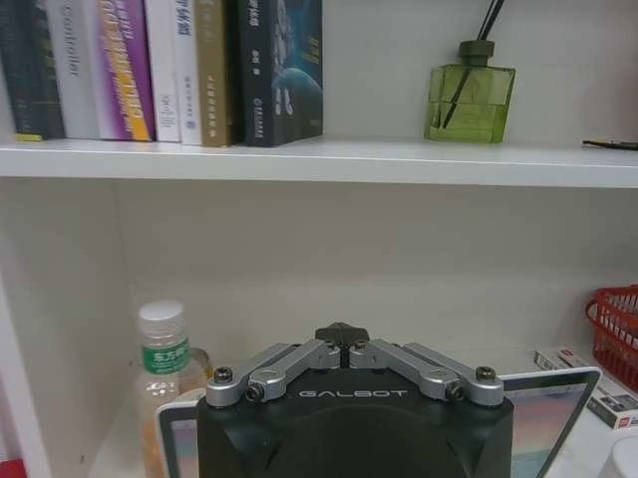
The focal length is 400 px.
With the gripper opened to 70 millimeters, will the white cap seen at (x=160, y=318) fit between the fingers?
Yes
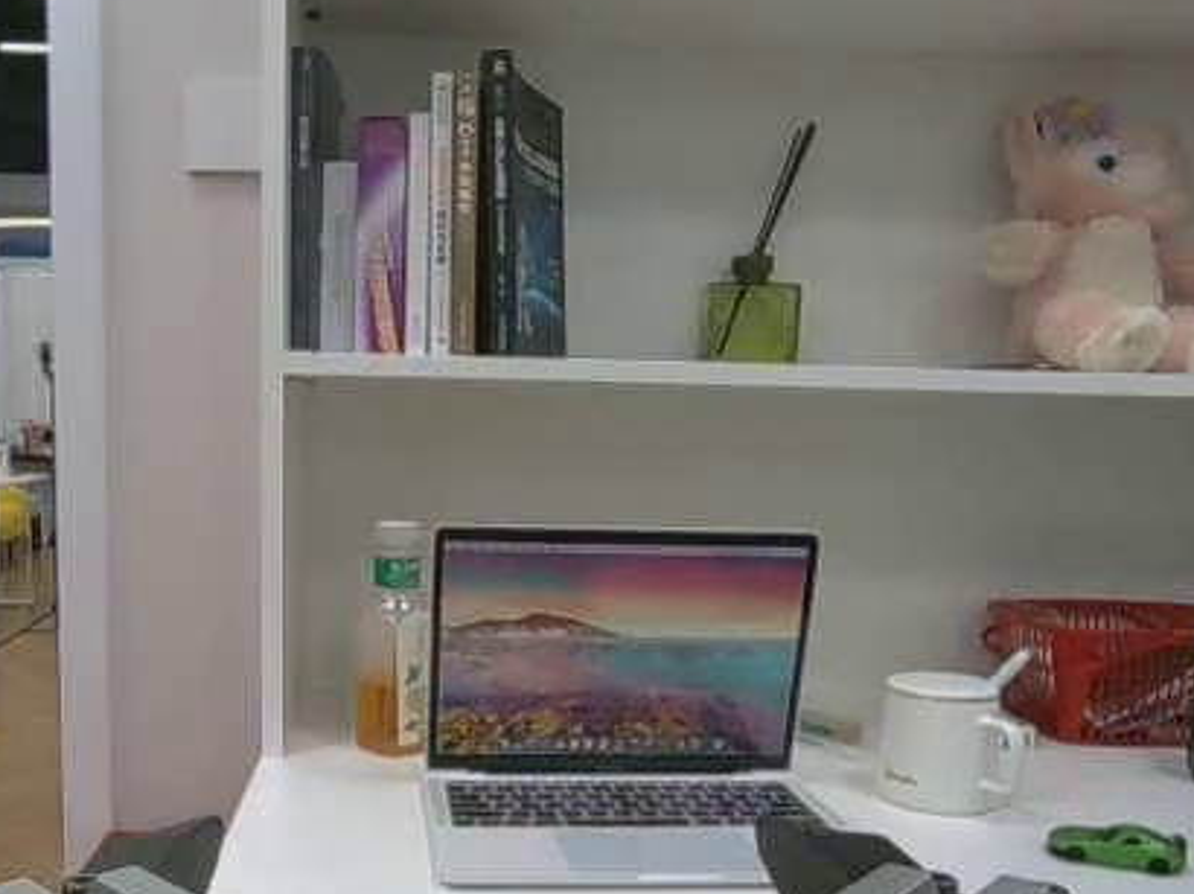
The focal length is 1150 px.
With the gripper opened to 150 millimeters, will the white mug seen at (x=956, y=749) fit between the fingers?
Yes
